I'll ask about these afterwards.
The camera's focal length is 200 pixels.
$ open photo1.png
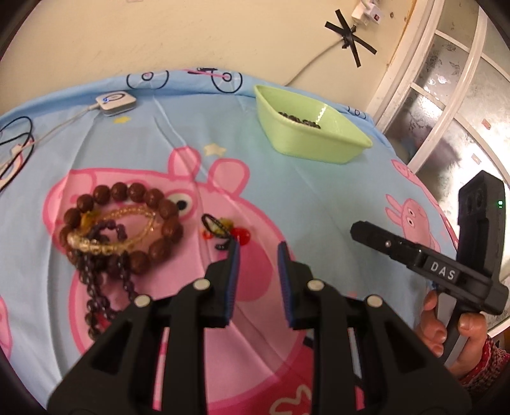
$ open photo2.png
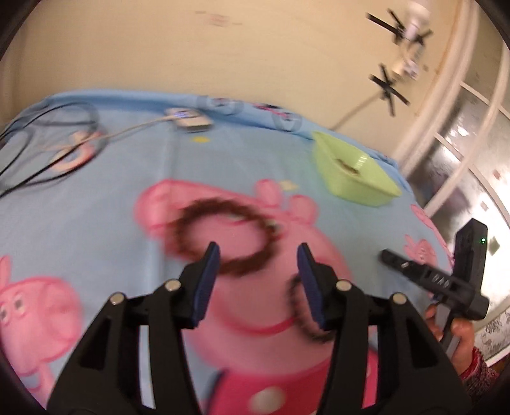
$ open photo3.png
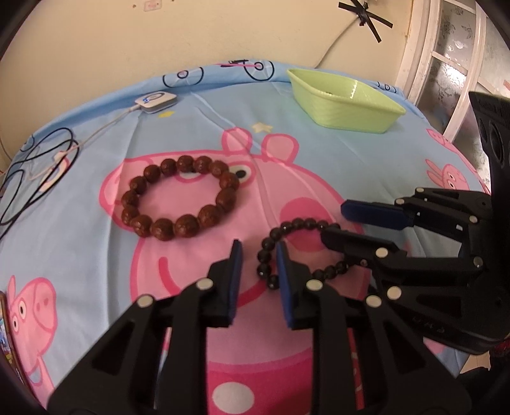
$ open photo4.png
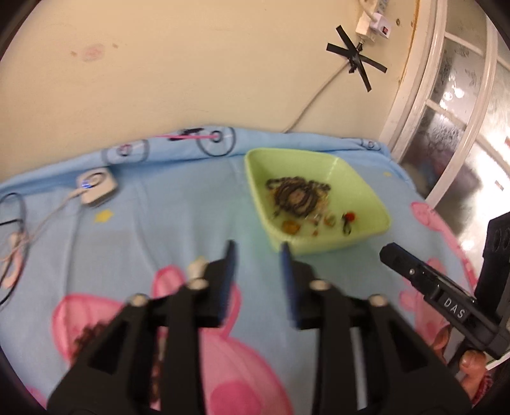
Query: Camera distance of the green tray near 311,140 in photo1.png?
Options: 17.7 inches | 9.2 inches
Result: 9.2 inches
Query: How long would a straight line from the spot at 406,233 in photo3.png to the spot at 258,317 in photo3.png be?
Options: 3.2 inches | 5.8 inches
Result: 5.8 inches
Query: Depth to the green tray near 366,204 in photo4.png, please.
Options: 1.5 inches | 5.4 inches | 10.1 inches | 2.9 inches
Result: 10.1 inches
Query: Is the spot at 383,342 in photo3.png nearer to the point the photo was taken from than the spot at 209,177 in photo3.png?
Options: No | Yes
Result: Yes
